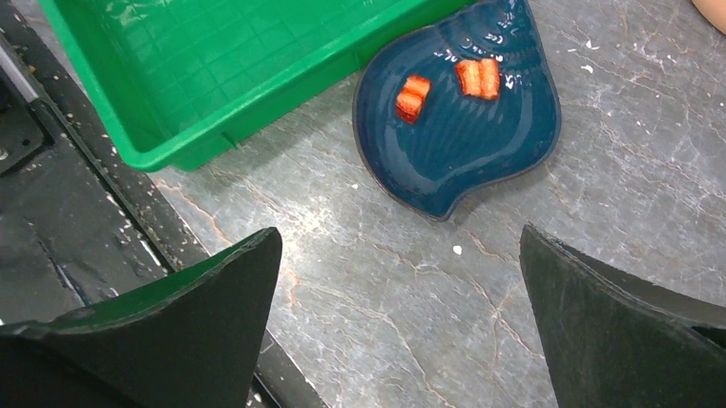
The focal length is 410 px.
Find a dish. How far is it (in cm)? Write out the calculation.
Pixel: (476, 141)
Opposite edges: (361, 157), (549, 70)
Size in the image = sqrt((549 - 361)**2 + (157 - 70)**2) = 207 px
True size ~ 16.8 cm
Depth = focal length * true size / size in the image = 410 * 16.8 / 207 = 33.3 cm
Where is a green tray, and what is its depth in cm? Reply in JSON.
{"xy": [206, 39], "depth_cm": 37.8}
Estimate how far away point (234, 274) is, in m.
0.109
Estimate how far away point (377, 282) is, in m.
0.322
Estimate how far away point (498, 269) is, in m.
0.324
